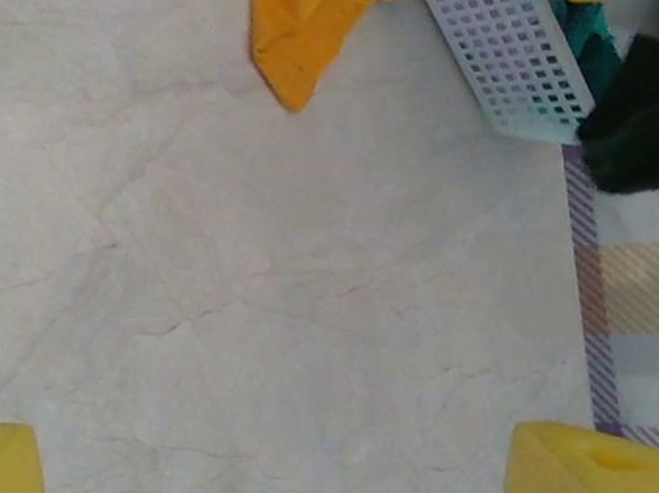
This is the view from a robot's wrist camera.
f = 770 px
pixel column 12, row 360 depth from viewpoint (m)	0.328
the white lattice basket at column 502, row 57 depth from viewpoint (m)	0.557
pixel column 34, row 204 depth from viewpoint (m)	0.338
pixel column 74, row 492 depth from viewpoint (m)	0.346
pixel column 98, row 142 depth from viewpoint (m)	0.364
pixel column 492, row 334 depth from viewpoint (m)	0.608
